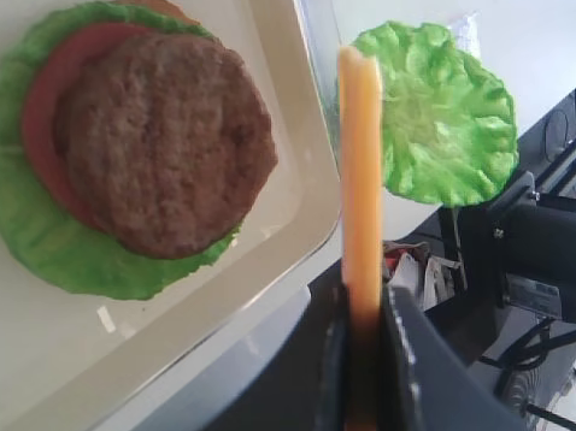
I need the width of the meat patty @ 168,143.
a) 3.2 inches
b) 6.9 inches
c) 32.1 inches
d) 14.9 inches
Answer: a)
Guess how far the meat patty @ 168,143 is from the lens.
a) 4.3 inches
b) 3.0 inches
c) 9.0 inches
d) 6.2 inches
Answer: c)
